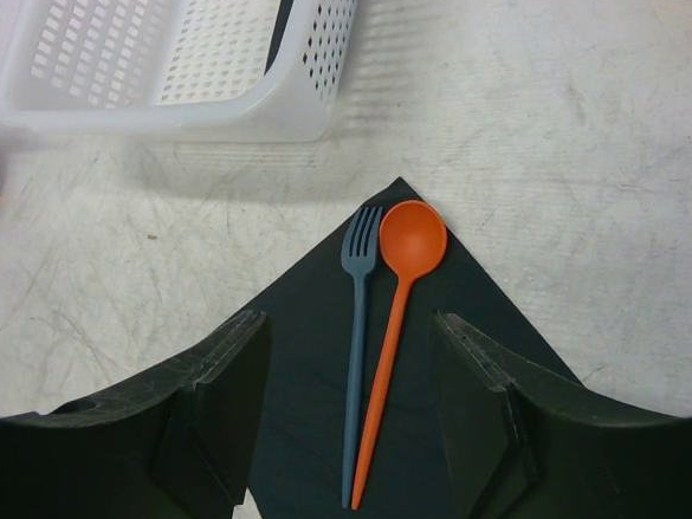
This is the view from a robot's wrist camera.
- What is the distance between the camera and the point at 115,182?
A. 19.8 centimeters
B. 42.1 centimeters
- B
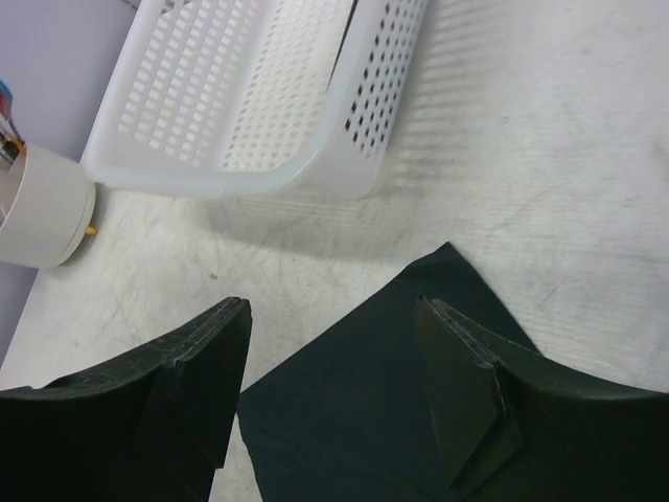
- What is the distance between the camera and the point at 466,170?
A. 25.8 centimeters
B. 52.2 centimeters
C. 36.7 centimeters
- A
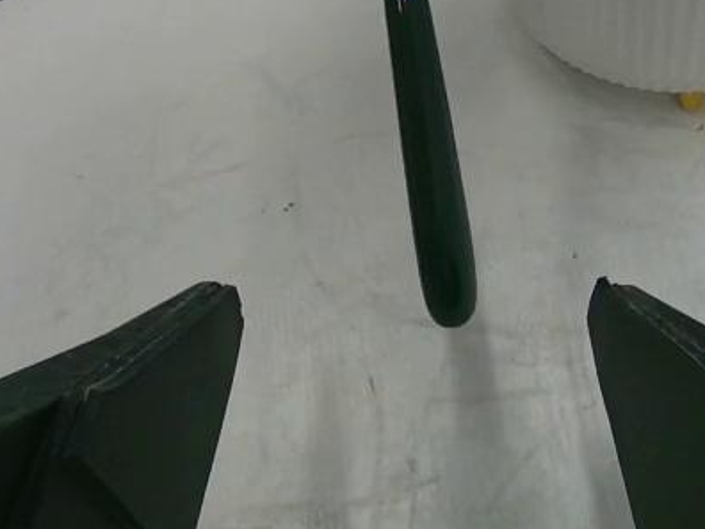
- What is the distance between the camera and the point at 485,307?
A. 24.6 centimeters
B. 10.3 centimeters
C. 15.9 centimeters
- A
